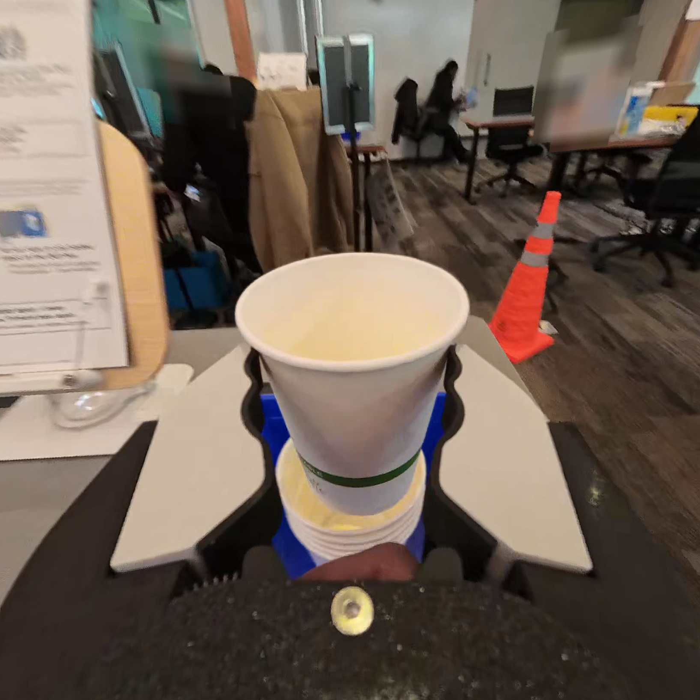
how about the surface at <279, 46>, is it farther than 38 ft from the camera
no

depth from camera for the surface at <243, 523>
It's roughly 0.2 ft from the lens.

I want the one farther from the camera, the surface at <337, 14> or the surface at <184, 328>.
That's the surface at <337, 14>.

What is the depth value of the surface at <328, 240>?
The surface at <328, 240> sits about 6.4 ft away.

